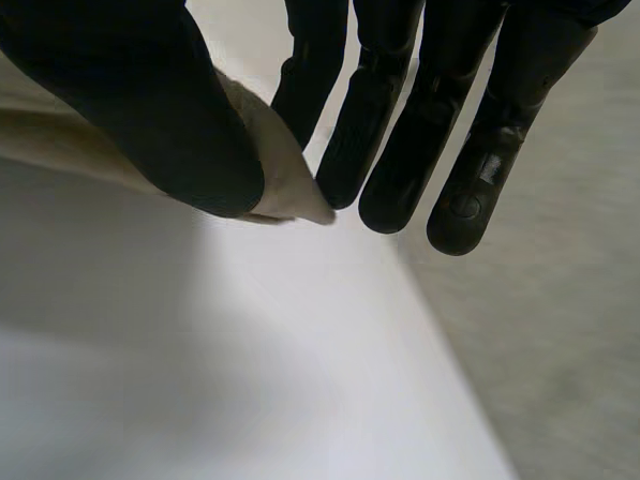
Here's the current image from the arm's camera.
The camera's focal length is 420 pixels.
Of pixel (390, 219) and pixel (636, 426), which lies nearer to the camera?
Pixel (390, 219), by the look of it.
